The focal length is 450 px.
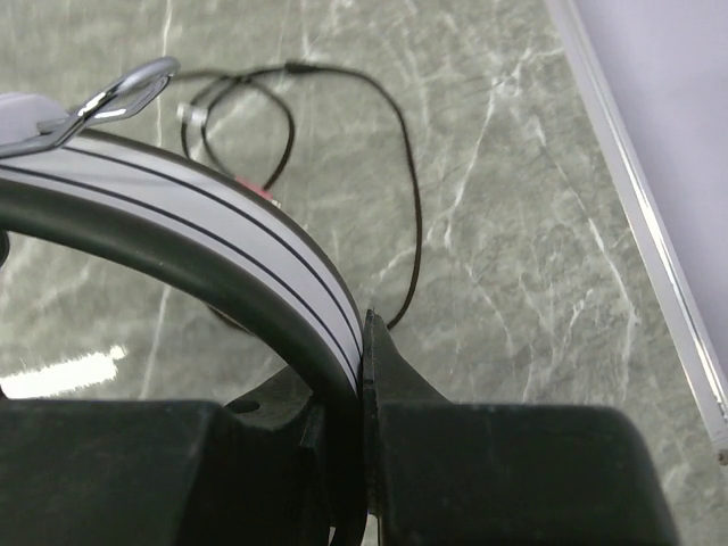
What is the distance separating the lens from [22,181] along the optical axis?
6.6 centimetres

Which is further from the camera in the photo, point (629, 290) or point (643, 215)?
point (643, 215)

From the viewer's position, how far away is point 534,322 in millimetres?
378

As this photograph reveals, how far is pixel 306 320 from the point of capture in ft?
0.28

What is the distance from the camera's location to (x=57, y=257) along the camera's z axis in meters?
0.32

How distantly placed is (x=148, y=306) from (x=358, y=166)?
7.81 inches

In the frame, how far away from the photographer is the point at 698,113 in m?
0.40

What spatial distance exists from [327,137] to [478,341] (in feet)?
0.70

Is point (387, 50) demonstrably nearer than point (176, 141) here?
No

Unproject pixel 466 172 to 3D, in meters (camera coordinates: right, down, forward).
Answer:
(0.084, -0.087, 0.396)

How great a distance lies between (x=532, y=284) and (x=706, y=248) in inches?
7.49

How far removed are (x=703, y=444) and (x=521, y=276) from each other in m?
0.21

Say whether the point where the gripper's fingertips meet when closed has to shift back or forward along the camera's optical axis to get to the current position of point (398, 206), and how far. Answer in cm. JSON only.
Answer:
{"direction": "forward", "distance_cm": 22.9}

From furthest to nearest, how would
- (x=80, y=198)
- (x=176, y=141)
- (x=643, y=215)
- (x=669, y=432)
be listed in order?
(x=643, y=215), (x=669, y=432), (x=176, y=141), (x=80, y=198)

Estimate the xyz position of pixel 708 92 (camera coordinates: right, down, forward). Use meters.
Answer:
(0.297, -0.158, 0.392)

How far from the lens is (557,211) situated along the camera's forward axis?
40.5 centimetres

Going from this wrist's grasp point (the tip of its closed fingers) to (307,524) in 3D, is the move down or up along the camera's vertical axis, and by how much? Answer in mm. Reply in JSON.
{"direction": "down", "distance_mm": 21}

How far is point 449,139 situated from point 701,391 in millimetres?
324

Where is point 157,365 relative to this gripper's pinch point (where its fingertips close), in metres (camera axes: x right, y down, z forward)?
(-0.149, 0.050, 0.170)

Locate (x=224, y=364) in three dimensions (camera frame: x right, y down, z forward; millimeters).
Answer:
(-108, 69, 328)

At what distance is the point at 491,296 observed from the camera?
37.6 cm

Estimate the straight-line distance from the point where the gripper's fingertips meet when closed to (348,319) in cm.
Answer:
4.6

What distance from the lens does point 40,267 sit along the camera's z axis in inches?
12.56

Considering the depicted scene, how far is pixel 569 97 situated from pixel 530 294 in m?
0.20

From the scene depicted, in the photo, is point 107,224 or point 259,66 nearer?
point 107,224

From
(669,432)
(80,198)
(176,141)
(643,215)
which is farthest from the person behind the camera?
(643,215)

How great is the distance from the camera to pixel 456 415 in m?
0.03
